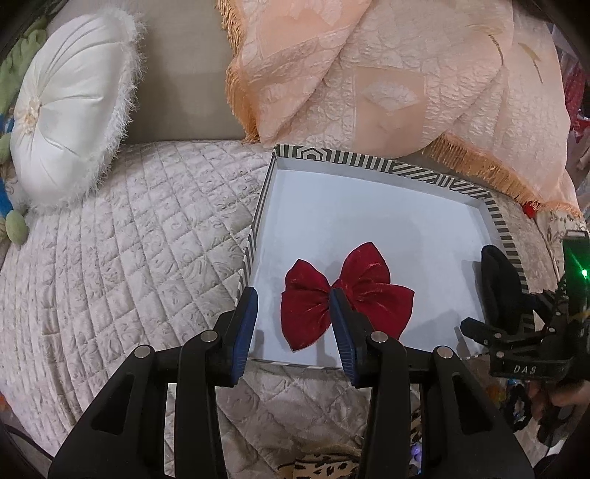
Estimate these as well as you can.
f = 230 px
Input: The surface at (300, 299) from the surface at (420, 321), distance in cm? A rough figure will do.
Output: About 12 cm.
Input: Give the depth of the surface at (420, 321) relative to the camera. Measure in cm. A rough figure will do.
Output: About 18 cm.
Input: How far back from the lens is the surface at (167, 309) in cm? A rough figure will do.
Output: About 18 cm.
Input: Give me the depth of the surface at (267, 334). Measure in cm. A rough figure will do.
Output: About 17 cm.
